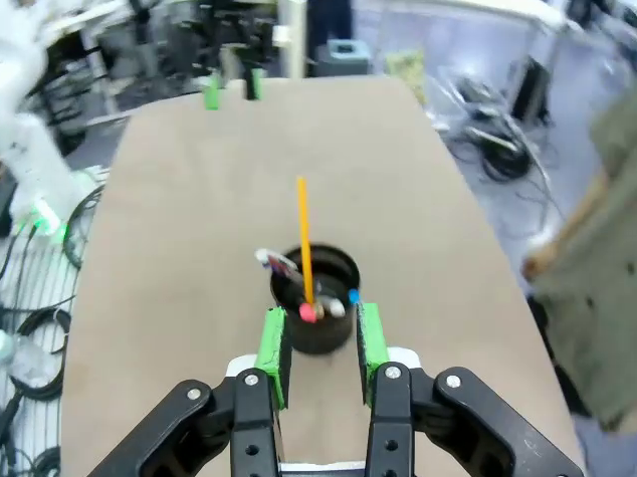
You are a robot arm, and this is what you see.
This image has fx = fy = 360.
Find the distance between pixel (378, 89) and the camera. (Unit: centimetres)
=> 69.9
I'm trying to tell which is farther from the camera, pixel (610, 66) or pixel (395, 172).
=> pixel (610, 66)
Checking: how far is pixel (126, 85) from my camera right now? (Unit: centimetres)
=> 233.4
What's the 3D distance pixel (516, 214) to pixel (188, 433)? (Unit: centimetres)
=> 183.3
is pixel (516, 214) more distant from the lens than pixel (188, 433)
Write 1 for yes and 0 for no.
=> 1
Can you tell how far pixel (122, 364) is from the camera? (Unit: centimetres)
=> 36.4
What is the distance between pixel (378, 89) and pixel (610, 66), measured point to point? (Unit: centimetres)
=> 435.9
